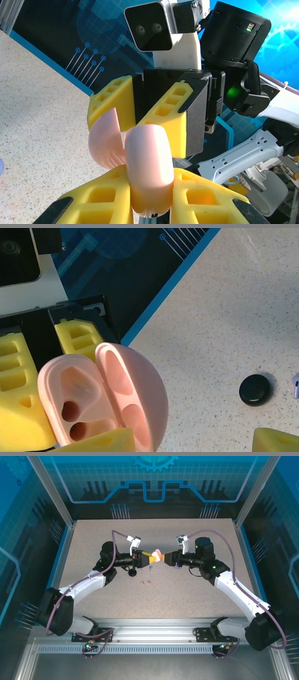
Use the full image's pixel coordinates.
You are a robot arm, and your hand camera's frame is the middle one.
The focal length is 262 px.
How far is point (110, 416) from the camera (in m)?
0.11
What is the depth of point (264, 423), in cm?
36.1
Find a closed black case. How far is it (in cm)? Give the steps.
Location: (255, 389)
Opposite edges: (243, 401), (266, 379)
Size in the image = sqrt((266 - 243)^2 + (401 - 379)^2) = 32 px
Real size ≈ 4.7 cm
Depth = focal length * real size / size in the image = 262 * 4.7 / 32 = 38.5 cm
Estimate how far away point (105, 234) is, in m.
0.67
